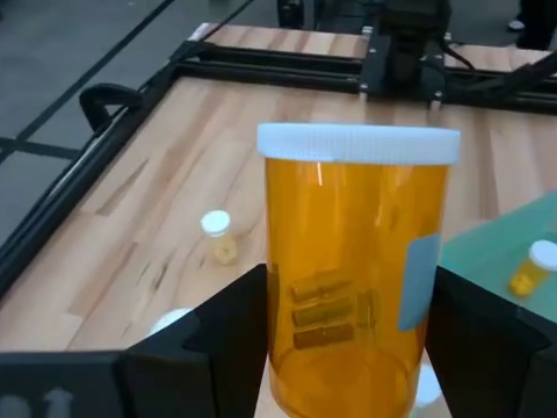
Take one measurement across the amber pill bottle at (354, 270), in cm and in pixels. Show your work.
Real span ≈ 3.8 cm
Edges: (267, 270), (435, 270)
Span in the image = 435 − 267 = 168 px
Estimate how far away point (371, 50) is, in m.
0.624
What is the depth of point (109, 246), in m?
0.414
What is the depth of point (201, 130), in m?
0.541
